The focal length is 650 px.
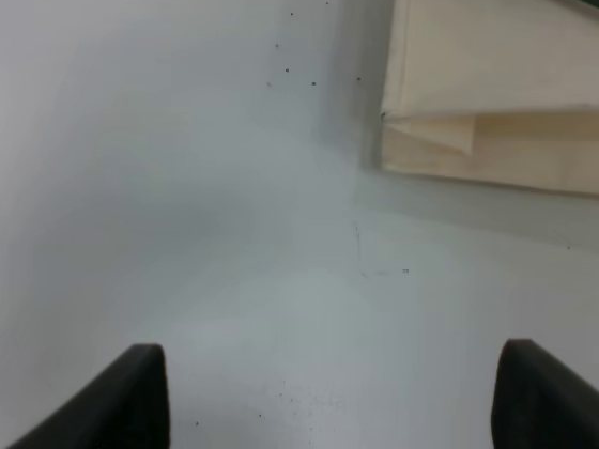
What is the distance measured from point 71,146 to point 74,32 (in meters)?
0.114

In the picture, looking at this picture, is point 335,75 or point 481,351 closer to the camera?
point 481,351

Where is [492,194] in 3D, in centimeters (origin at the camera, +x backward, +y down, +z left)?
(-43.5, -2.0, -12.9)

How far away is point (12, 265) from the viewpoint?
41.6 cm

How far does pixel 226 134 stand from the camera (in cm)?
46.5

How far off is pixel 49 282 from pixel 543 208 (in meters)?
0.319

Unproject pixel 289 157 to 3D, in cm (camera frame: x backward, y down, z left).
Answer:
(-45.3, -4.7, 0.7)

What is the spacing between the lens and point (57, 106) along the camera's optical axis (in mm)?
479

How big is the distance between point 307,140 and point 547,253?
17.7cm

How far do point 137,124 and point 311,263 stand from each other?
6.59 inches

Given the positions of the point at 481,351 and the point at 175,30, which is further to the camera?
the point at 175,30

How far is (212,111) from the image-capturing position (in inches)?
18.74

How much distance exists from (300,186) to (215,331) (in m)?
0.115

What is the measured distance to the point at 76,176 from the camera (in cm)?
44.8

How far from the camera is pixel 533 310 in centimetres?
39.3

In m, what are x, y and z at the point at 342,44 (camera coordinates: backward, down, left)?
(-0.510, -0.141, -0.034)

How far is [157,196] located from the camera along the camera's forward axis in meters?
0.439

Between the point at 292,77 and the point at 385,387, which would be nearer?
the point at 385,387

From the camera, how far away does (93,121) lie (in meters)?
0.472

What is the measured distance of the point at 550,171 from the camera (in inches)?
16.71

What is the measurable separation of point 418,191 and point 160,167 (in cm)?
17.7
